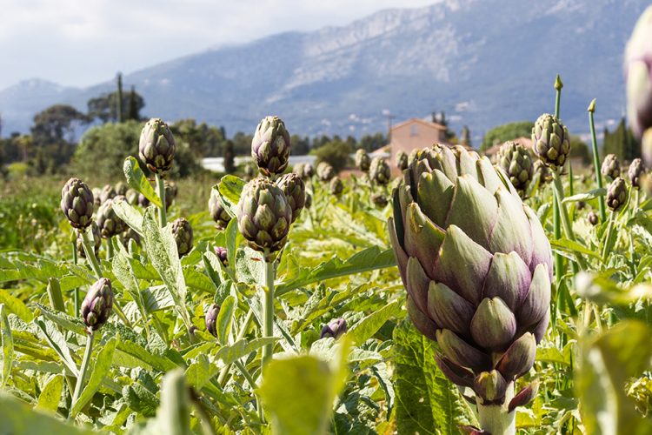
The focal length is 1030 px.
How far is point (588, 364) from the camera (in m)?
0.30
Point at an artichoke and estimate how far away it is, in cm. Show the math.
Position in the image: (472, 268)
Edge pixels: (438, 145), (514, 404)
Apparent size = √((514 - 438)² + (404 - 145)²) = 270 px
Actual size ≈ 12.3 cm
Distance = focal length × actual size / apparent size = 1030 × 12.3 / 270 = 46.9 cm
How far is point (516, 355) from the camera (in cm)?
47.2
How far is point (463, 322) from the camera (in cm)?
46.6
